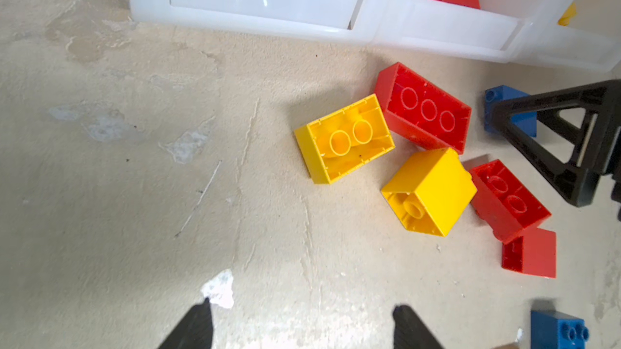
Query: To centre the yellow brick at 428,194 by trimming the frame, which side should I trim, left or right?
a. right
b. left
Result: b. left
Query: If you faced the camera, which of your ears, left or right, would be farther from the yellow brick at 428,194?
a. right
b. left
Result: a. right
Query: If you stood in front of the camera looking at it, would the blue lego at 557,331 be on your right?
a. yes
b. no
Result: b. no
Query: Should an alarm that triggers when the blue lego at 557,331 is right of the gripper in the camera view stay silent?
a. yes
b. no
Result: b. no
